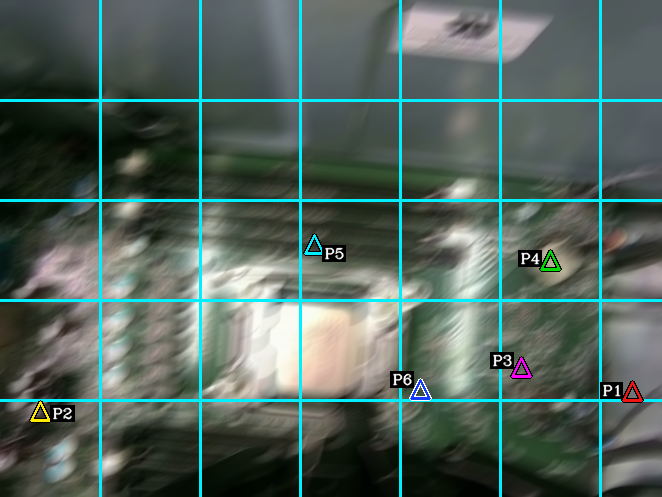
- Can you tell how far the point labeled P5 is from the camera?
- 0.198 metres
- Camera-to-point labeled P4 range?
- 0.197 metres
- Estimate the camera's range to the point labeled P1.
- 0.216 metres
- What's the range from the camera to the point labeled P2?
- 0.196 metres
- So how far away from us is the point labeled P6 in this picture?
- 0.199 metres
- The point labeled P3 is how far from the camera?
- 0.201 metres
